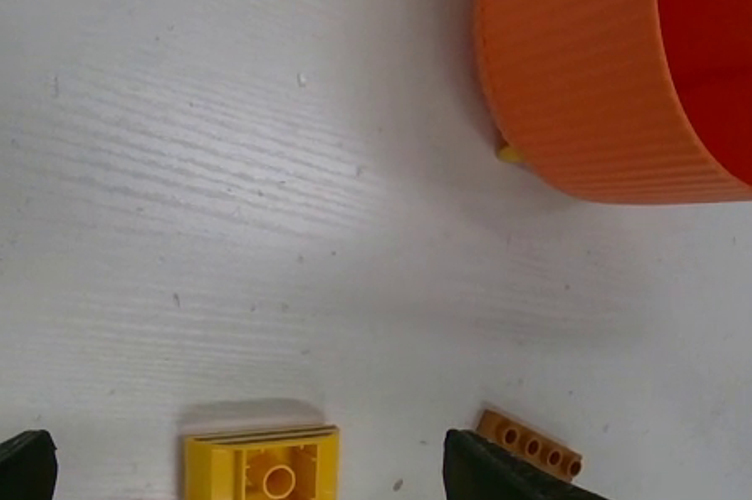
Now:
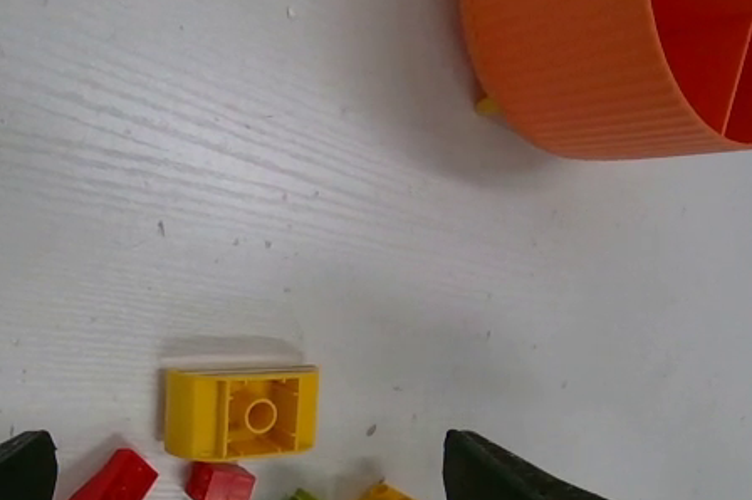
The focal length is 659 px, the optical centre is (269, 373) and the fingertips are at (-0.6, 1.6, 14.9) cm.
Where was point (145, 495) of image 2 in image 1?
out of view
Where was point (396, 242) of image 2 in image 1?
[419, 296]
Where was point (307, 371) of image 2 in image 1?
[326, 434]
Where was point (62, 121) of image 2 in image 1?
[77, 203]
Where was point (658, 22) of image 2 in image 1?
[666, 48]
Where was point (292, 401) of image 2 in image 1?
[311, 467]
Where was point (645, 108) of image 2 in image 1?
[659, 142]
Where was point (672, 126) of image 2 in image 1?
[689, 164]
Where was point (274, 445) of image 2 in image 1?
out of view
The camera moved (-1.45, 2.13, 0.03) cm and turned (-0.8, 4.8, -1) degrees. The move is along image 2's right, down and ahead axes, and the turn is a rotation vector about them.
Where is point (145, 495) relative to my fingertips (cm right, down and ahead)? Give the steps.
In image 1: out of view, so can't triangulate
Estimated depth ≈ 24.2 cm
Right of the camera = (x − centre x) × depth ÷ focal length = (145 − 269) × 24.2 ÷ 659 = -4.6 cm
Down from the camera = (y − centre y) × depth ÷ focal length = (495 − 373) × 24.2 ÷ 659 = 4.5 cm
Offset = (right, down, depth) − fingertips = (-4.6, 4.5, 24.2) − (-0.6, 1.6, 14.9) = (-4.0, 2.9, 9.3) cm
Is that point where the fingertips would close? no
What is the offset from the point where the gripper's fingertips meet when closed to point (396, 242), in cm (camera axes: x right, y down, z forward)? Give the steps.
In image 1: (419, 296)
Lens distortion: small
Without the rotation = (419, 296) rotated by (0.8, -4.8, 1) degrees = (363, 290)
Disparity in y = 290 − 242 = 48 px
Pixels from centre = 290 − 373 = -83 px
Depth = (focal length × move down − pixels from centre × move ahead) ÷ disparity = (659 × 2.13 − (-83) × 0.03) ÷ 48 = (1403.67 − (-2.49)) ÷ 48 = 1406.16 ÷ 48 = 29.3 cm
Right of the camera = (x − centre x) × depth ÷ focal length = (396 − 269) × 29.3 ÷ 659 = 5.6 cm
Down from the camera = (y − centre y) × depth ÷ focal length = (242 − 373) × 29.3 ÷ 659 = -5.8 cm
Offset = (right, down, depth) − fingertips = (5.6, -5.8, 29.3) − (-0.6, 1.6, 14.9) = (6.2, -7.4, 14.4) cm
Is that point where the fingertips would close? no
